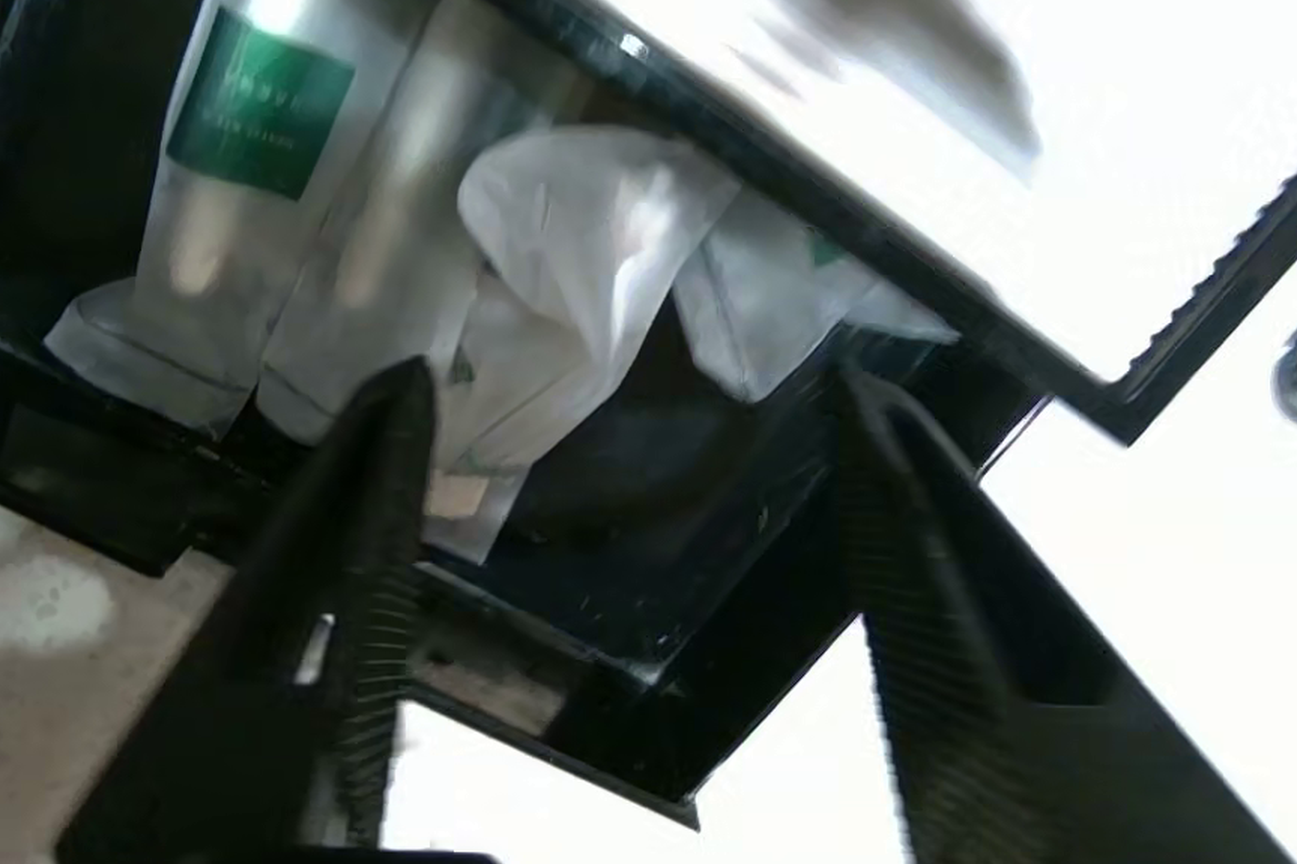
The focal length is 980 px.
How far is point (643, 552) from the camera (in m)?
0.232
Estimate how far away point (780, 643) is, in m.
0.211
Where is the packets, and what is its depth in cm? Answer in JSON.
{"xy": [250, 176], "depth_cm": 18.0}
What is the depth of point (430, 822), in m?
0.290
